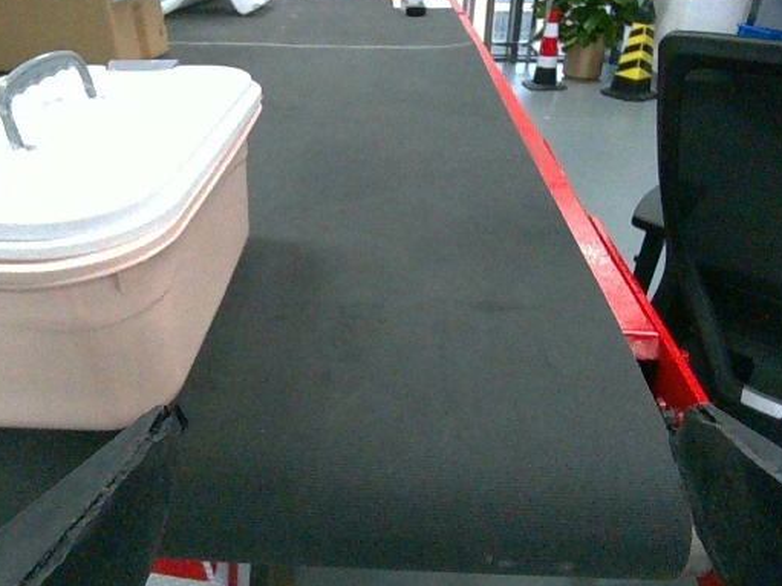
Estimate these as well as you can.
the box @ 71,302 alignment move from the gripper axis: Left by 16cm and down by 9cm
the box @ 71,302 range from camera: 31cm
